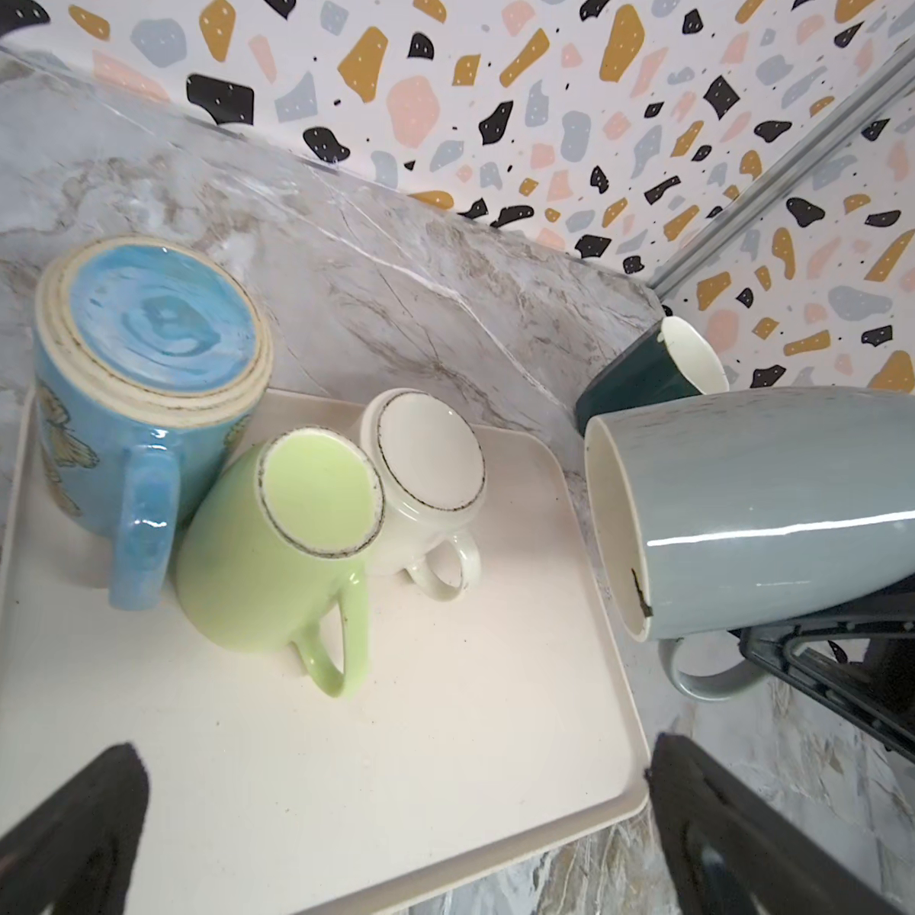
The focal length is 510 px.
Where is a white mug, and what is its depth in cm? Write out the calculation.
Pixel: (417, 440)
Opposite edges: (416, 391), (432, 597)
Apparent span = √((432 − 416)² + (597 − 391)²) = 207 px
Real span ≈ 11.6 cm
Distance = focal length × real span / apparent span = 510 × 11.6 / 207 = 28.6 cm
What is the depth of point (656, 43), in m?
0.495
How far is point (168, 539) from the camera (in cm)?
18.3
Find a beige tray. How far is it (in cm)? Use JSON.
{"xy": [325, 805], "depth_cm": 25.4}
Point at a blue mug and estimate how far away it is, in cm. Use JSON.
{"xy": [152, 351], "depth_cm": 18.2}
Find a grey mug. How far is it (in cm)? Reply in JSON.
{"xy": [772, 500], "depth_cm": 15.4}
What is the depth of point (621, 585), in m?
0.210
